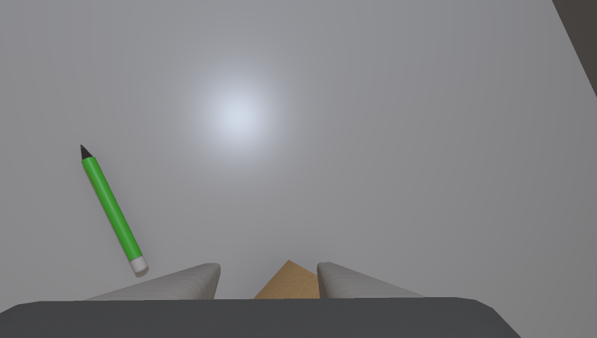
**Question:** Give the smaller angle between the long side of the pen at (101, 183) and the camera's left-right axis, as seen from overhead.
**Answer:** 61°.

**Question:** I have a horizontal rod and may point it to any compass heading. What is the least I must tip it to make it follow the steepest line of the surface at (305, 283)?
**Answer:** 90°.

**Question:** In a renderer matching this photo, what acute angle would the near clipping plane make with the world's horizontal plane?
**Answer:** 15°.

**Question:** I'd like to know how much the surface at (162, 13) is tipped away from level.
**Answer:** 0°.

